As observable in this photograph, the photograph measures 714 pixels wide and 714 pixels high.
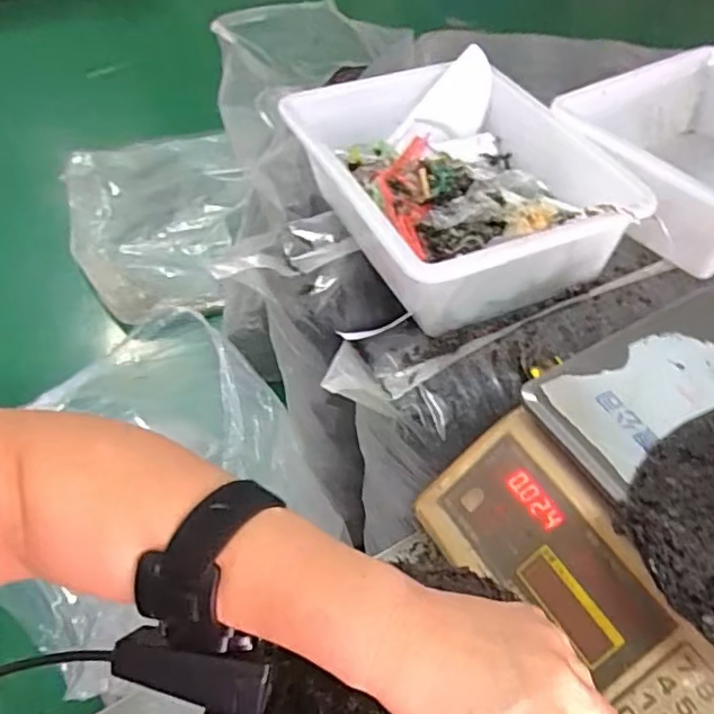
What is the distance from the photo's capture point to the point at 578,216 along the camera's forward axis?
595 mm

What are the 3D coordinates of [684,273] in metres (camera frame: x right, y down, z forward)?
(0.371, -0.096, 0.667)

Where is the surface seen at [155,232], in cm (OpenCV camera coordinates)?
(-56.4, -35.3, 198.0)

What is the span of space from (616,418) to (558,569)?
11.8 cm

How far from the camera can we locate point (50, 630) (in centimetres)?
105.2

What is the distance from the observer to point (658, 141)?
35.48 inches

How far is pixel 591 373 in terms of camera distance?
1.514 ft

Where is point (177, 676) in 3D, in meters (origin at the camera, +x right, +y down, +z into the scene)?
(-0.079, 0.145, 0.289)

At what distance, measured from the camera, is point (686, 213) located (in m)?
0.635

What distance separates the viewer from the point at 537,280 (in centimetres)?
62.4

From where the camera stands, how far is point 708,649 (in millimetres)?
350

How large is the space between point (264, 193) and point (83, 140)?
1.517 meters

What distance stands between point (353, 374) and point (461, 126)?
0.391m

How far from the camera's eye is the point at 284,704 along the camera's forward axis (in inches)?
11.90

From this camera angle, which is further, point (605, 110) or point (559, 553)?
point (605, 110)

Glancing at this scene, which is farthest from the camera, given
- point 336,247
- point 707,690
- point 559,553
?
point 336,247

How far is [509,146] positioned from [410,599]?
0.657 metres

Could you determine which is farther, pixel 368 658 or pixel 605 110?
pixel 605 110

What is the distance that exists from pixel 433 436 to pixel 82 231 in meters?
1.687

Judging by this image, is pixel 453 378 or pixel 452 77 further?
pixel 452 77

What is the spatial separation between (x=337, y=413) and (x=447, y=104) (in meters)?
0.415

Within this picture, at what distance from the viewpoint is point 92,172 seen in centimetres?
212.3

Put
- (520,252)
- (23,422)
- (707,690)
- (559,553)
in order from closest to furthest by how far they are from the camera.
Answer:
(23,422), (707,690), (559,553), (520,252)
